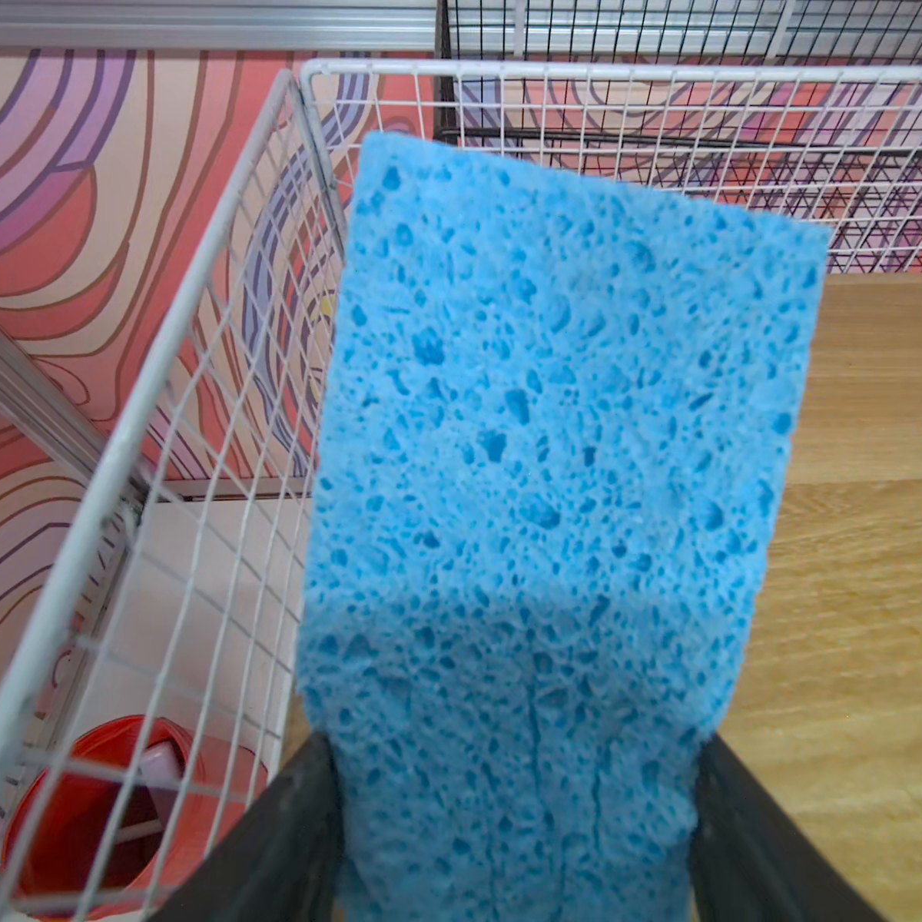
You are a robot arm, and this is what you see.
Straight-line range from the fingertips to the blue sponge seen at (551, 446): 5.6 cm.
